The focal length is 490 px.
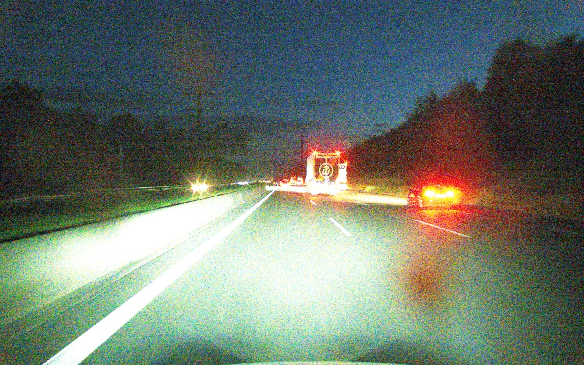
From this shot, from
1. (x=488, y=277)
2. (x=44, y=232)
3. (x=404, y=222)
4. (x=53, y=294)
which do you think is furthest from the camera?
(x=404, y=222)

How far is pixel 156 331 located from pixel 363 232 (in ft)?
34.7

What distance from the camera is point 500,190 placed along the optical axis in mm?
32646

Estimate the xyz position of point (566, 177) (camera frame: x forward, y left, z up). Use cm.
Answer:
(3083, -1692, 13)

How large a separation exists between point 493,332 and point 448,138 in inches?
2675

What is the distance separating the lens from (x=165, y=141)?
7789 centimetres

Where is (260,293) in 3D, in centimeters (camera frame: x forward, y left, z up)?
(680, 50, -151)

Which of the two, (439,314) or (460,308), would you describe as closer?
(439,314)

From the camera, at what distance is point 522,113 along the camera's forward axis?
43370mm

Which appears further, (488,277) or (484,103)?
(484,103)

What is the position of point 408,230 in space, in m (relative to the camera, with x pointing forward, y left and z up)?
(16.17, -3.68, -1.58)

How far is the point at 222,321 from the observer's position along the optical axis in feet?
18.0

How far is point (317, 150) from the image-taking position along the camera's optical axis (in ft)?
151

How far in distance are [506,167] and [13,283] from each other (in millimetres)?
45612

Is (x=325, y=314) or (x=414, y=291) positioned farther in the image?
(x=414, y=291)

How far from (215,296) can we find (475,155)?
51.6 meters

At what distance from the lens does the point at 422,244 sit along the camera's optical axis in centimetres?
1248

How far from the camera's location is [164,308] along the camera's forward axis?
19.7ft

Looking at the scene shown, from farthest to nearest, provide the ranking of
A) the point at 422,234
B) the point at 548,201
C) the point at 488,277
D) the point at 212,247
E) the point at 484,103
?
the point at 484,103, the point at 548,201, the point at 422,234, the point at 212,247, the point at 488,277

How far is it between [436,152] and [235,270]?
6616cm

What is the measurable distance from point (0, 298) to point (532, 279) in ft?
24.7

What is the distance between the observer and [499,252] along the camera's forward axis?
11.1m

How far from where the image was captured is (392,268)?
354 inches
